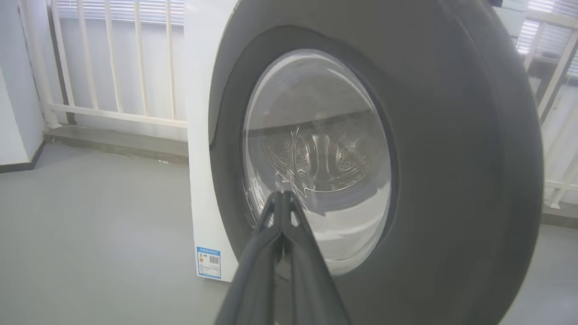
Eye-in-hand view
### If you measured straight from the point at 76,266 to the point at 75,290 with a ruler, what would you get? [metres] Roughly is fine. Leave out the unit.
0.10

### dist the point at 73,205 to the point at 48,167? [metres] Roughly is fine. Leave out the unit.
0.54

### How far does the point at 92,309 sit from the point at 164,137? [metres] Roughly is fine. Leave out the unit.
1.33

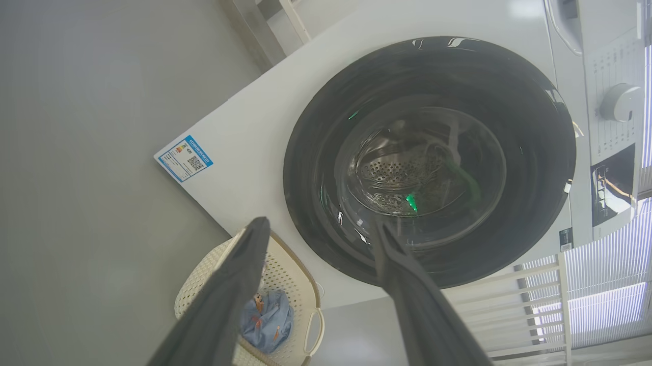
### If you measured straight from the point at 196,73 to the point at 193,36 with a ruler, what would you get? [metres] Roughly is fine. Leave out the unit.
0.17

### dist the point at 421,206 to the point at 52,317? [metres] Roughly is fine. Leave out the unit.
0.64

### How far does the point at 56,316 sit from the point at 280,267? [metres] Roughly is fine. Leave out the unit.
0.40

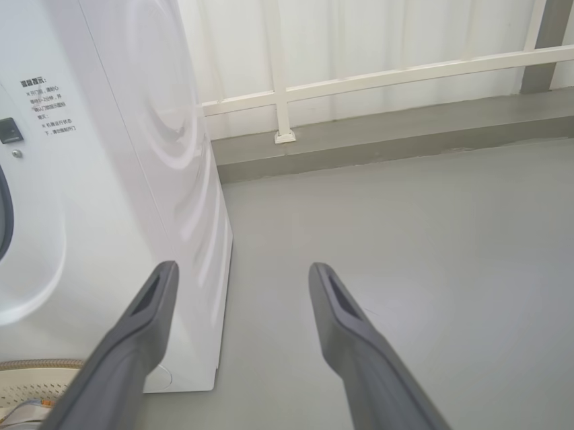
### If you measured straight from the point at 147,165 to the point at 31,406 with a ruler, what would you get? [metres] Roughly is fine. Leave out the unit.
0.43

### dist the point at 498,123 to the point at 336,166? [metres] Roughly is fine. Leave out the unit.
0.49

### How far does the point at 537,130 sit from the point at 284,358? [metres] Roughly is fine. Leave out the unit.
1.07

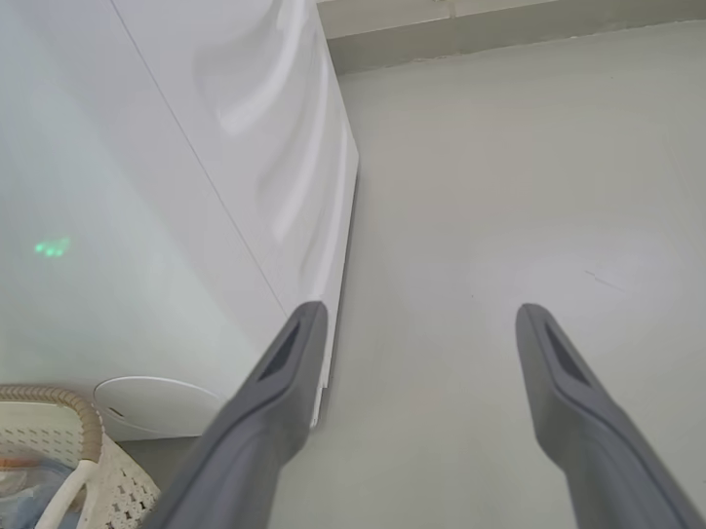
### If you measured straight from the point at 406,30 to the point at 28,263 with a ruler, what would you get? [metres] Roughly is fine. Leave out the unit.
0.84

### dist the point at 551,273 to the point at 461,150? [metres] Roughly is fine. Leave out the unit.
0.28

### How far does the point at 279,372 sit from the point at 179,180? [metres] Roughly is fine. Leave out the unit.
0.19

